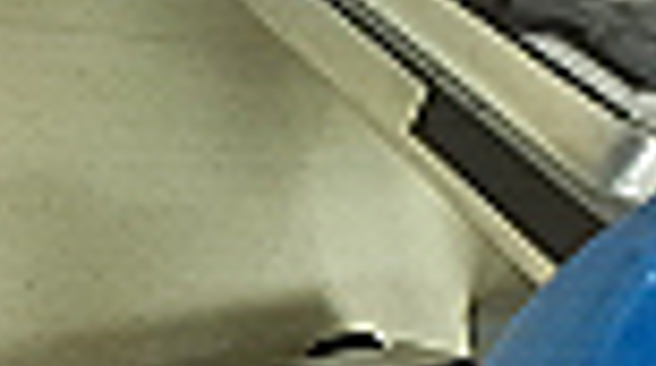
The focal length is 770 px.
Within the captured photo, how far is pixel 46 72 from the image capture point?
89.3 cm

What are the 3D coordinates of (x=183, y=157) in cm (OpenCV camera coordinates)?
(-18.1, -3.1, 97.1)

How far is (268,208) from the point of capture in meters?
1.032

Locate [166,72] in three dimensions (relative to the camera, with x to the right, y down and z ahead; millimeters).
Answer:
(-204, -137, 985)

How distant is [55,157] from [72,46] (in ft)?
0.453

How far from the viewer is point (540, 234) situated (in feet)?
1.249

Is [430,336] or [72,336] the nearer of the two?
[72,336]

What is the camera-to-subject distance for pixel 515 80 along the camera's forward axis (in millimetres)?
422

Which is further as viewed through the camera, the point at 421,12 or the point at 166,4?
the point at 166,4

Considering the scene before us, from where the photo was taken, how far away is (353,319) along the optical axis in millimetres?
1075

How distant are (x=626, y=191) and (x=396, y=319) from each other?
0.775 m

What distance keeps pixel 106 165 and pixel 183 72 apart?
0.170m

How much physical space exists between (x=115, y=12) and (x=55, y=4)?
7.2cm

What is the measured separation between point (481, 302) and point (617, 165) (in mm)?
893

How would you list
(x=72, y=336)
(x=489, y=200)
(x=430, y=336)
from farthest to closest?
(x=430, y=336)
(x=72, y=336)
(x=489, y=200)

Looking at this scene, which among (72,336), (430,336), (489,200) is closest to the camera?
(489,200)

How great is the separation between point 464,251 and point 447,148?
839mm

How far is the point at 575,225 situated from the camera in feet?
1.204

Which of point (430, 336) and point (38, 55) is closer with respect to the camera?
point (38, 55)

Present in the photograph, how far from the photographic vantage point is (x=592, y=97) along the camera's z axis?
1.306 ft

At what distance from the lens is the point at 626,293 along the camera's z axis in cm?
14.7

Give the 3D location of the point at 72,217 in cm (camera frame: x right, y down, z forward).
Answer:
(-29.0, 3.9, 86.9)

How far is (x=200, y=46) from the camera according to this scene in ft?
3.356
